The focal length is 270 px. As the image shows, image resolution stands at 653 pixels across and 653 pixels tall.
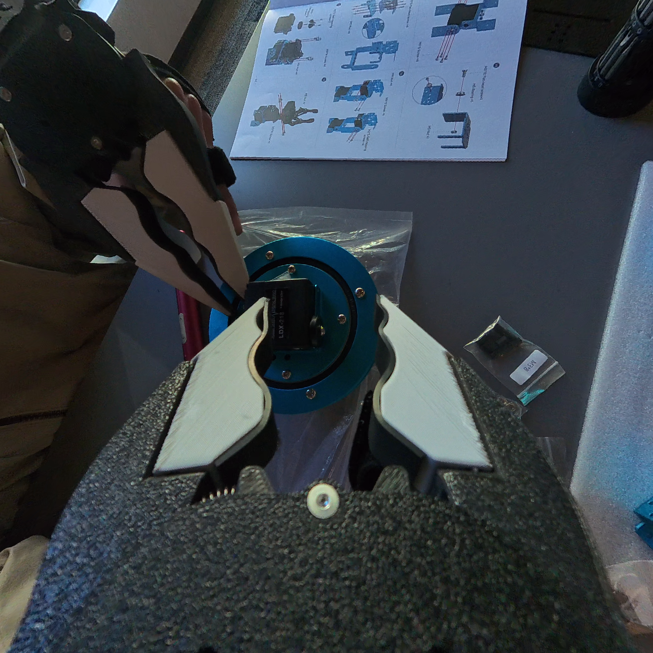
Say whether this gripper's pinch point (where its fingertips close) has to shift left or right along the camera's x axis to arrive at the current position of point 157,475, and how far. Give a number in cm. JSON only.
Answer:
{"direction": "left", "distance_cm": 3.6}

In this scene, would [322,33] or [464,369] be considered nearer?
[464,369]

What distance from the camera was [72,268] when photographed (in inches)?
12.25

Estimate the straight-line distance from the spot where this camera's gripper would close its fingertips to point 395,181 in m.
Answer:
0.18

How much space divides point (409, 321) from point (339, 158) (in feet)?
0.81

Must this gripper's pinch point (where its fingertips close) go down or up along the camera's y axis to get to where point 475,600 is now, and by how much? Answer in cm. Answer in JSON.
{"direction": "down", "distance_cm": 5.5}

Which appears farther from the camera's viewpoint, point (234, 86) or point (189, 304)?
point (234, 86)

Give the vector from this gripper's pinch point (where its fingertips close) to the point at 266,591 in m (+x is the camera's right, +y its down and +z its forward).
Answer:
(-0.008, 0.055, -0.111)

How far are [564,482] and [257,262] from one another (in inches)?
10.57

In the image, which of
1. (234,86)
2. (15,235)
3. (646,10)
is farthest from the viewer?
(234,86)

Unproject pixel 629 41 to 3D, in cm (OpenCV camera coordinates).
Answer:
(22.1, -20.8, 20.0)

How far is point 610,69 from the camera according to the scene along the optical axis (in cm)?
21.6

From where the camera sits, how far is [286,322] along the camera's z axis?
6.11 inches

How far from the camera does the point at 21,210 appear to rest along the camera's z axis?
0.26 meters

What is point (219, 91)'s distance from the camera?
138.2 centimetres

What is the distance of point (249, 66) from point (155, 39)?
1641mm

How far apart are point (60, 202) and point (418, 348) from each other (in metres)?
0.20

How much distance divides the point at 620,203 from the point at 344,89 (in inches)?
11.10

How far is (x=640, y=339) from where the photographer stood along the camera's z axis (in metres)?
0.20

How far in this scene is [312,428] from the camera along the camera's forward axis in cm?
23.8

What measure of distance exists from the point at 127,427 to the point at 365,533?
6.2 cm

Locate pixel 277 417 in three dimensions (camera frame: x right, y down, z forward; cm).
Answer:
(-4.4, 8.2, 24.7)

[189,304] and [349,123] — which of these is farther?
[349,123]

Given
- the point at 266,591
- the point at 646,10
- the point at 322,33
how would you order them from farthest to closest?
1. the point at 322,33
2. the point at 646,10
3. the point at 266,591

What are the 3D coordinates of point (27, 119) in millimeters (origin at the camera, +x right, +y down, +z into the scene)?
(-150, -104, 137)

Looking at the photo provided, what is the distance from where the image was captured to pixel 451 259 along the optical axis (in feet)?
0.79

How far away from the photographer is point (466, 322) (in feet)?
0.75
